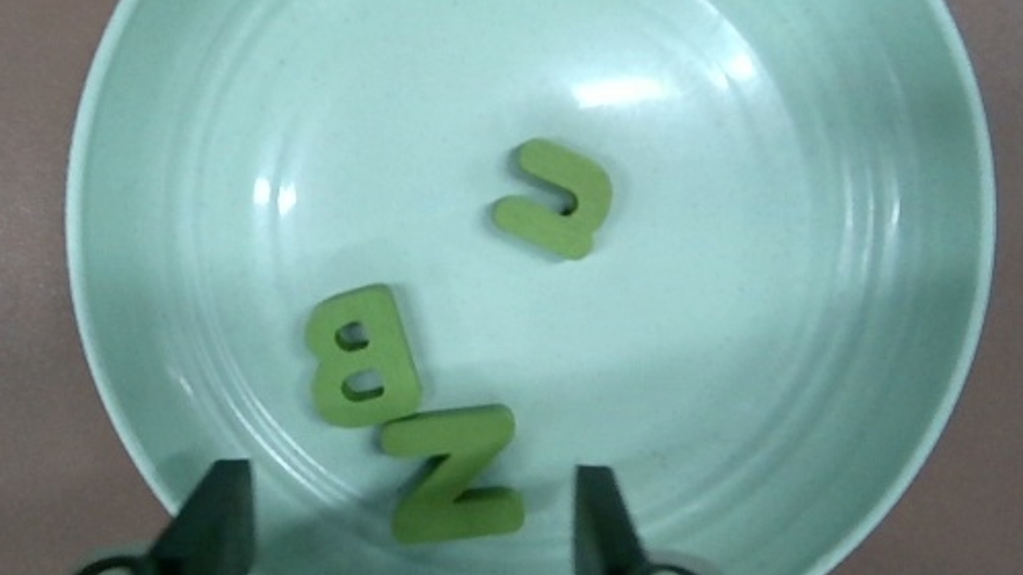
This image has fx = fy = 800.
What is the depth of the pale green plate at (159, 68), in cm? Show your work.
Actual span ≈ 19.6 cm
Edge pixels: (85, 351), (971, 67)
Apparent span = √((971 - 85)² + (351 - 67)²) = 930 px
Distance = focal length × actual span / apparent span = 800 × 19.6 / 930 = 16.9 cm
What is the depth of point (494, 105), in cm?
18.9
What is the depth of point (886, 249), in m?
0.184
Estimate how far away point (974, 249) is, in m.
0.170
